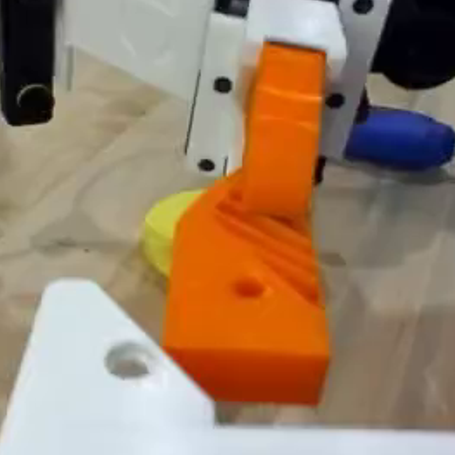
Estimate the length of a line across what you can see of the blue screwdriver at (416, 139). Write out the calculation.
Real size ≈ 4.6 cm
Edges: (411, 170), (422, 114)
Size in the image = √((422 - 411)² + (170 - 114)²) = 57 px
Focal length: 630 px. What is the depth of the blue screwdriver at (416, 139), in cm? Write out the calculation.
Distance from the camera = focal length · real size / size in the image = 630 · 4.6 / 57 = 50.8 cm
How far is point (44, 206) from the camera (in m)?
0.473
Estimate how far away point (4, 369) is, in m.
0.350
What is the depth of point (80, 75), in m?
0.660
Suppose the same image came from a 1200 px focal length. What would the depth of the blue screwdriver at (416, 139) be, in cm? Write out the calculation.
Distance from the camera = focal length · real size / size in the image = 1200 · 4.6 / 57 = 96.8 cm
